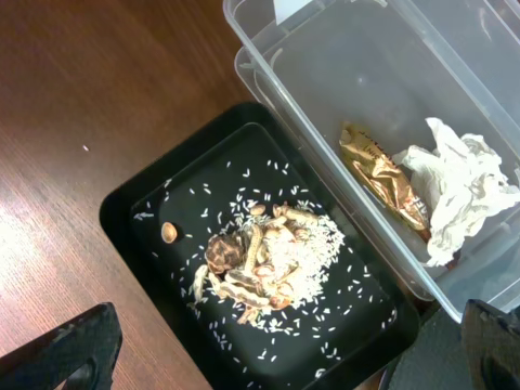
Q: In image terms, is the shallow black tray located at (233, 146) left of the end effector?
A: yep
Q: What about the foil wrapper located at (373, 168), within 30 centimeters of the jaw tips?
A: yep
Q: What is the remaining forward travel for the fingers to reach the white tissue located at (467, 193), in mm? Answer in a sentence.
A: Ignoring sideways offset, the white tissue located at (467, 193) is ahead of the fingertips along the gripper's axis by 211 millimeters.
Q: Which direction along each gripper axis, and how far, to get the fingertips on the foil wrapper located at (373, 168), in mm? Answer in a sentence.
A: In the gripper's own frame, the offset from the fingertips to the foil wrapper located at (373, 168) is 75 millimeters to the right, 51 millimeters down and 240 millimeters forward.
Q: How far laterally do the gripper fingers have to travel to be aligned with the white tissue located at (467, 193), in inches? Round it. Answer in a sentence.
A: Measured sideways from the fingers, the position of the white tissue located at (467, 193) is 6 inches to the right.
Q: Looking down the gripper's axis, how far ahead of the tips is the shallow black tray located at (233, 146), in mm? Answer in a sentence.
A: Looking down the gripper's axis, the fingertips are behind the shallow black tray located at (233, 146) by 276 millimeters.
